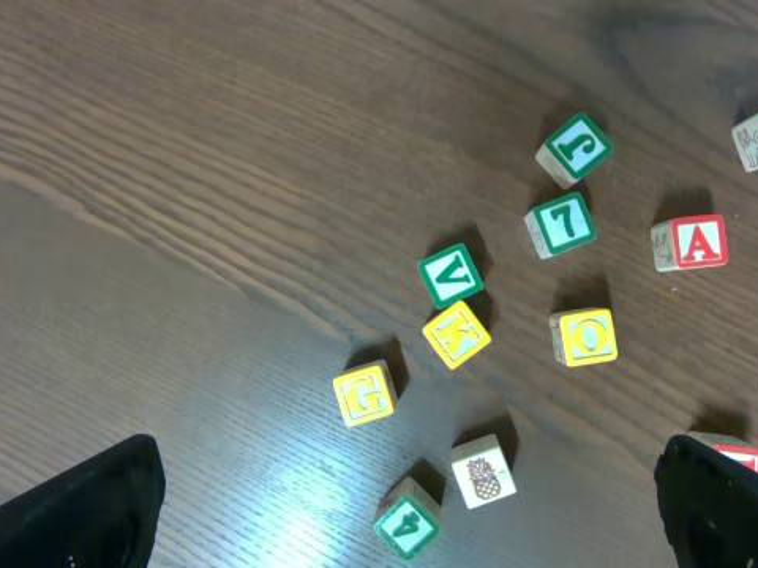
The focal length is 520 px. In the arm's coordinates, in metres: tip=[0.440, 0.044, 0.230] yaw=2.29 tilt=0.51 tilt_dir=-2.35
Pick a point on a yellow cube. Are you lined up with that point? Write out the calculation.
Yellow cube: at (458, 338)
Spot straight below the gripper: (417, 355)
Gap right in the picture ≈ 0.025 m
Gap up in the picture ≈ 0.013 m
Picture right, in the arm's axes = (cos(yaw), sin(yaw)) = (cos(2.29), sin(2.29)) = (-0.659, 0.752)
Picture up, in the arm's axes = (-sin(yaw), cos(yaw)) = (-0.752, -0.659)
Move = gap right * picture right + gap up * picture up = 0.025 * (-0.659, 0.752) + 0.013 * (-0.752, -0.659) = (-0.026, 0.010) m
Goal = tip + move = (0.440, 0.044) + (-0.026, 0.010) = (0.414, 0.054) m
Distance to move = sqrt((-0.026)^2 + 0.010^2) = 0.028 m
Lined up (within 0.02 m)? 0.028 >= 0.02, so no
